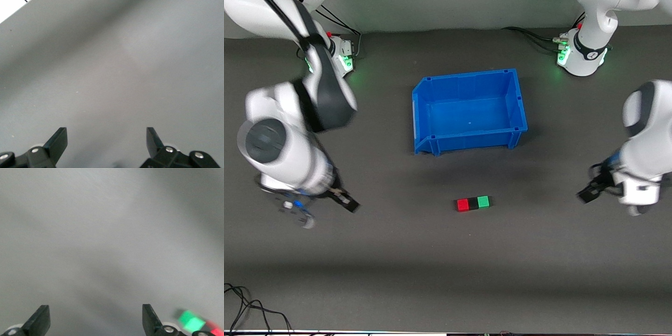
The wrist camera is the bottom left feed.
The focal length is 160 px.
To line up on the green cube @ 191,322, the camera view shows the gripper should go down.
The forward distance from the fingertips along the tool axis to the green cube @ 191,322 is 255 mm.
To bring the tool in line with the green cube @ 191,322, nudge it right.
